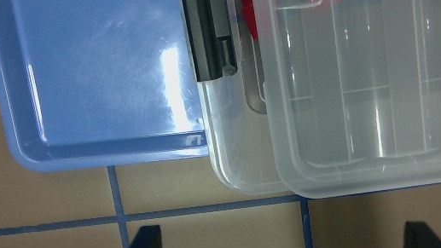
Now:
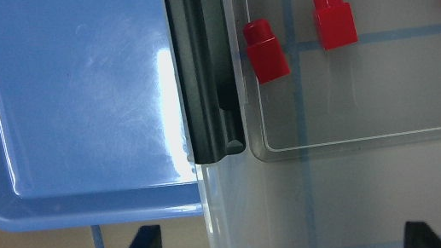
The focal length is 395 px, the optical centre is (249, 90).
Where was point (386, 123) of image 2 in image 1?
[364, 78]
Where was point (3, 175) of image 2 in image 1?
[33, 123]
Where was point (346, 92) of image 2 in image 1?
[329, 51]
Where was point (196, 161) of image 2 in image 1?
[198, 80]
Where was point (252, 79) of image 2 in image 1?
[248, 39]
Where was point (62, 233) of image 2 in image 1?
[82, 177]
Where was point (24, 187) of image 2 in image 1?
[50, 135]
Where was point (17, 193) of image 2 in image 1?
[44, 139]
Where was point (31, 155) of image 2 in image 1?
[56, 106]
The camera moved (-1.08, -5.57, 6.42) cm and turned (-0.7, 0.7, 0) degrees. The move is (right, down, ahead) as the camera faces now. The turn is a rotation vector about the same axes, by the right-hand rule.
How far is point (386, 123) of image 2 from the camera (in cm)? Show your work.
Same point in image 1: (364, 78)
Lens distortion: small
With the camera's turn undone = (364, 78) rotated by (0.7, -0.7, 0) degrees = (359, 73)
Shift in y = 73 - 123 = -50 px
Pixels from centre = 73 - 90 = -17 px
Depth = (focal length * move down - pixels from centre * move ahead) / shift = (395 * (-5.57) - (-17) * 6.42) / (-50) = (-2200.15 - (-109.14)) / (-50) = -2091.01 / (-50) = 41.8 cm
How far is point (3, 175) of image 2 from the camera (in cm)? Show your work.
Same point in image 1: (33, 123)
Lens distortion: small
With the camera's turn undone = (33, 123) rotated by (0.7, -0.7, 0) degrees = (27, 118)
Shift in y = 118 - 175 = -57 px
Pixels from centre = 118 - 90 = 28 px
Depth = (focal length * move down - pixels from centre * move ahead) / shift = (395 * (-5.57) - 28 * 6.42) / (-57) = (-2200.15 - 179.76) / (-57) = -2379.91 / (-57) = 41.8 cm
